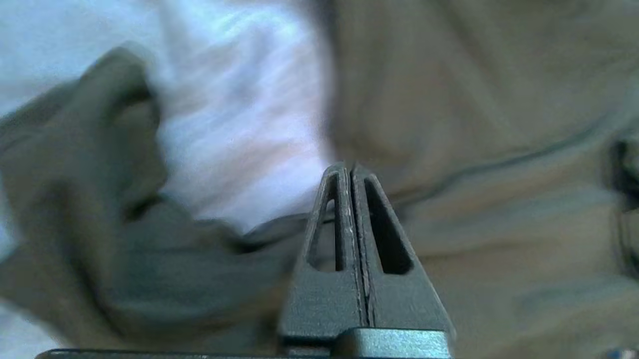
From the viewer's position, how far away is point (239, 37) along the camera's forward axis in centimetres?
15.8

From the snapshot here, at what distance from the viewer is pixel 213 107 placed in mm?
161

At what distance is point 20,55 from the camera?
0.122 m

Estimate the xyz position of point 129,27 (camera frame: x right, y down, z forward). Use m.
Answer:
(-0.079, -0.066, 0.135)

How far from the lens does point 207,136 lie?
0.531 ft

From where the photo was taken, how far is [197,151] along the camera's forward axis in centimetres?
16.1

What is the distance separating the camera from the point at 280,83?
0.569 ft

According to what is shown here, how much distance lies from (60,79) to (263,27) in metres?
0.091

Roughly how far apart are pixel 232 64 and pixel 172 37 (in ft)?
0.092

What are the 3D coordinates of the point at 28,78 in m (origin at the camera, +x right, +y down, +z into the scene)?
(-0.111, -0.041, 0.123)

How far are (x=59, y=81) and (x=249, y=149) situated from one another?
0.083 metres

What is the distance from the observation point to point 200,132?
0.527 ft

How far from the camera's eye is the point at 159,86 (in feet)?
0.491

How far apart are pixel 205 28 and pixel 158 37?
0.021 m

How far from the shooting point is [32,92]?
12.6cm

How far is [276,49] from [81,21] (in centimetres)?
8.3

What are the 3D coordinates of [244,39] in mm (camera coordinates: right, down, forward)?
(-37, -71, 159)

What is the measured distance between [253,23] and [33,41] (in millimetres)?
89
